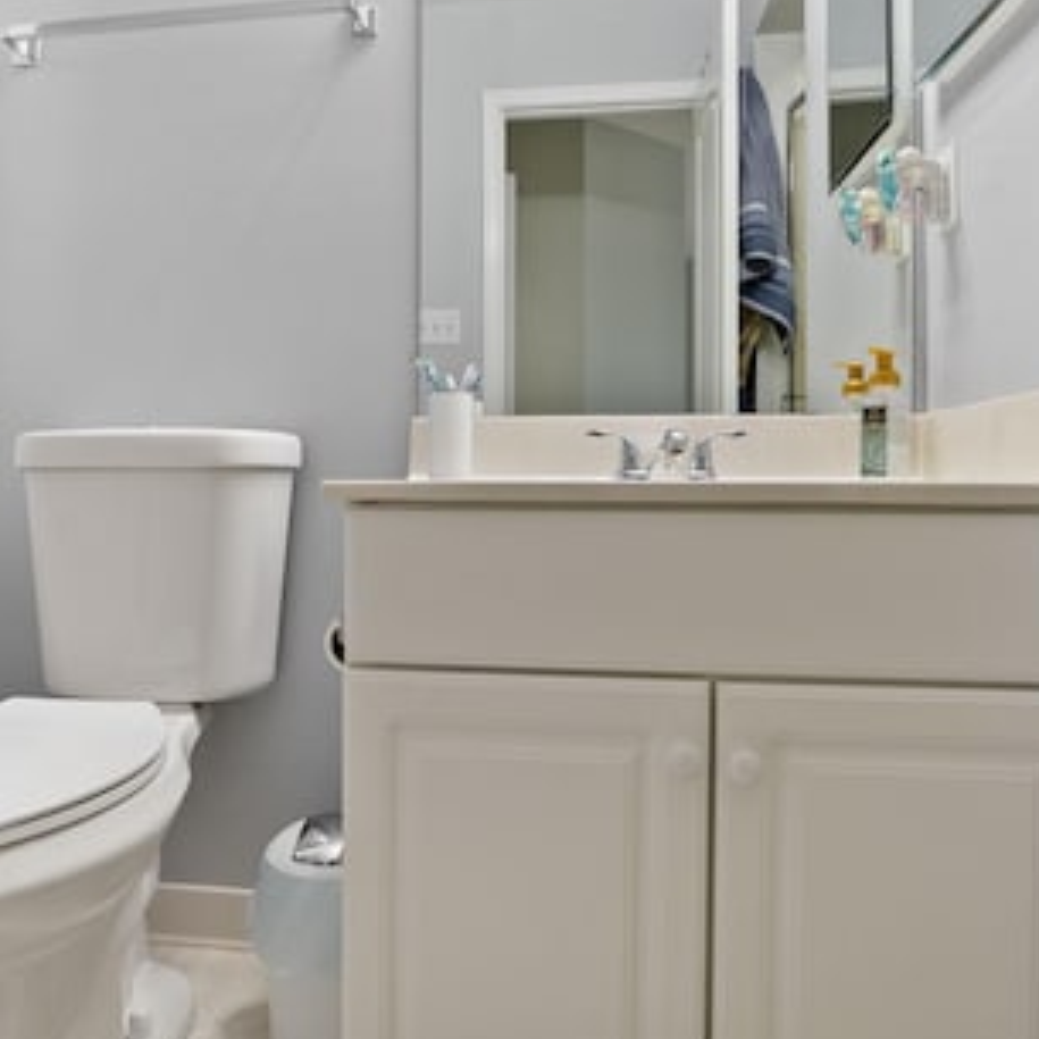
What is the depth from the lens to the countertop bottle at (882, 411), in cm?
142.2
